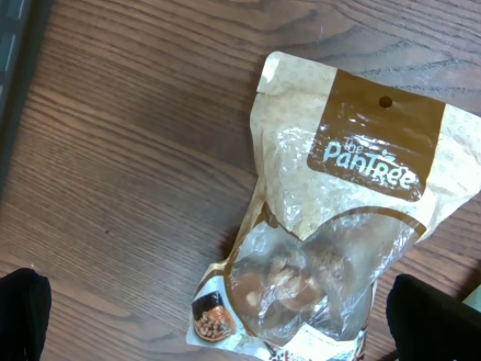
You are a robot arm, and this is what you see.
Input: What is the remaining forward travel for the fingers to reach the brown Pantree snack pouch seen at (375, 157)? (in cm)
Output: For the fingertips to be even with the brown Pantree snack pouch seen at (375, 157), the arm must advance 12.2 cm.
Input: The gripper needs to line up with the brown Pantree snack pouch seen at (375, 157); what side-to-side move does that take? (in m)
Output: Centering the tool tip on the brown Pantree snack pouch seen at (375, 157) calls for a sideways translation of 0.096 m right.
